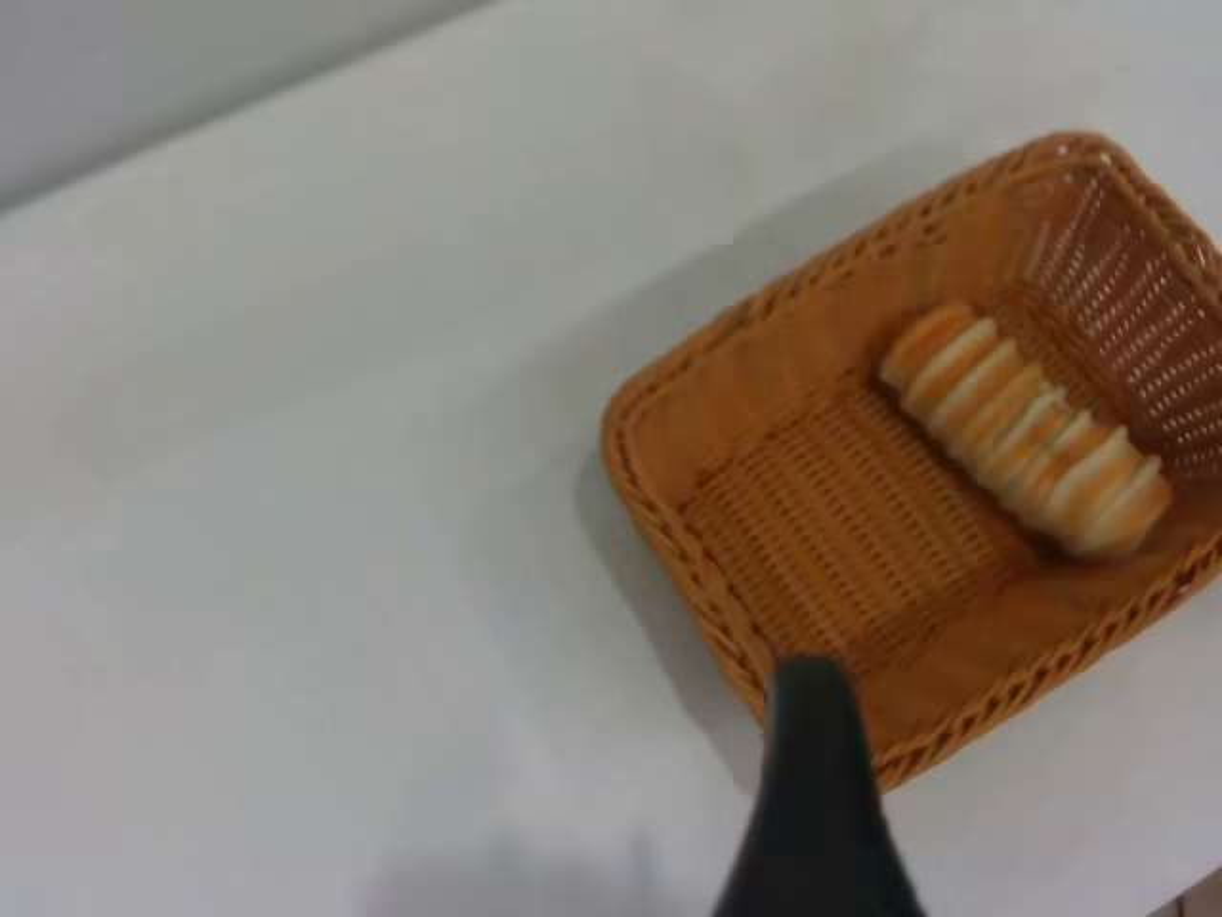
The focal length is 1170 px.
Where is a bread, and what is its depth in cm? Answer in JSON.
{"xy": [1066, 472], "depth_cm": 54.8}
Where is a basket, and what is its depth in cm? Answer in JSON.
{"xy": [812, 526], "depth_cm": 58.2}
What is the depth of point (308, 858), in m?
0.533
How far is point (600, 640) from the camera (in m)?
0.571
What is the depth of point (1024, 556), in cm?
58.1
